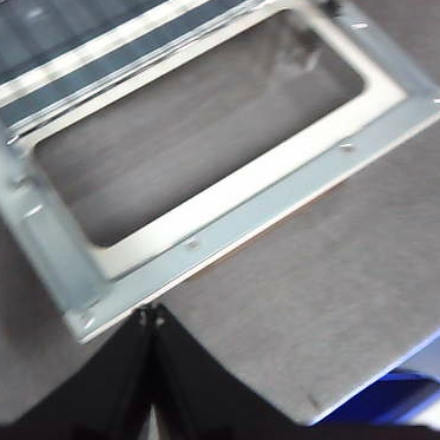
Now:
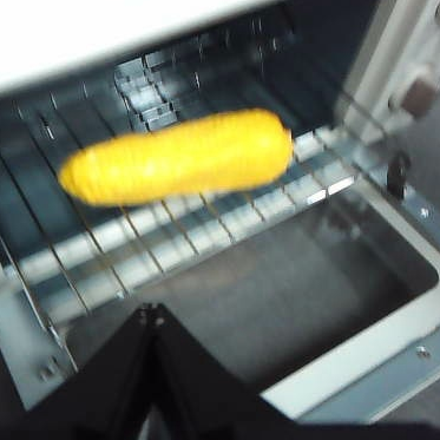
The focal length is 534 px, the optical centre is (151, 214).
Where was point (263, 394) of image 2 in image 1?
[204, 189]
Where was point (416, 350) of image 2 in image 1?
[342, 147]
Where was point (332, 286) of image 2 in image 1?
[275, 101]
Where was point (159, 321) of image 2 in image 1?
on the gripper
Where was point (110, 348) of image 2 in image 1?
on the gripper
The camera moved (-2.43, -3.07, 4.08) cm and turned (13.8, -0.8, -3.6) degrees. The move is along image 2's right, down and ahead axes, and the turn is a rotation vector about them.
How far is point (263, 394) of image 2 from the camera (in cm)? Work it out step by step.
In image 1: (204, 189)
Lens distortion: small
Without the rotation = (204, 189) rotated by (-13.8, 0.8, 3.6) degrees = (210, 323)
Shift in y = 323 - 394 = -71 px
Pixels from centre = 323 - 214 = 109 px
Depth = (focal length * move down - pixels from centre * move ahead) / shift = (534 * (-3.07) - 109 * 4.08) / (-71) = (-1639.38 - 444.72) / (-71) = -2084.1 / (-71) = 29.4 cm
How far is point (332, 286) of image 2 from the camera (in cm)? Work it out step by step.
In image 1: (275, 101)
Lens distortion: small
Without the rotation = (275, 101) rotated by (-13.8, 0.8, 3.6) degrees = (283, 239)
Shift in x = 283 - 332 = -49 px
Pixels from centre = 283 - 151 = 132 px
Depth = (focal length * move right - pixels from centre * move ahead) / shift = (534 * (-2.43) - 132 * 4.08) / (-49) = (-1297.62 - 538.56) / (-49) = -1836.18 / (-49) = 37.5 cm
